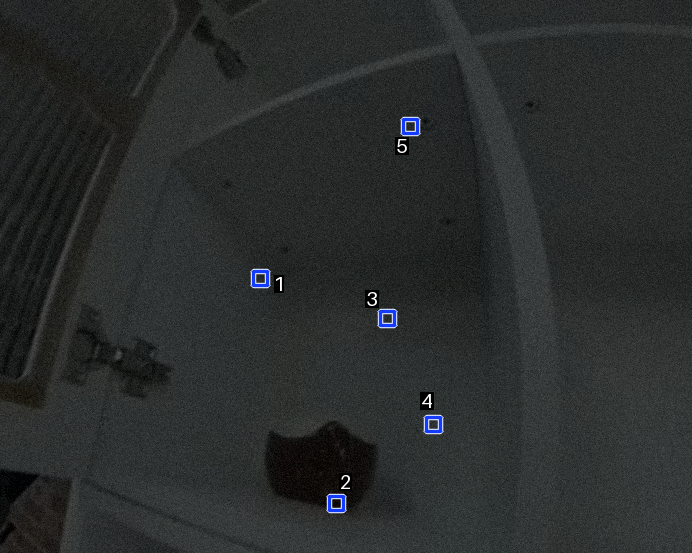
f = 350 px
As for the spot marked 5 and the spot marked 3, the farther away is the spot marked 3.
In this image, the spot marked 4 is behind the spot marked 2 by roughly 4.9 inches.
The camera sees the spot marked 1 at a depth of 18.1 inches.
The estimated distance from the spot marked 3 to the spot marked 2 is 9.5 inches.
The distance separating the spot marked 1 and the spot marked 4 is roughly 10.8 inches.
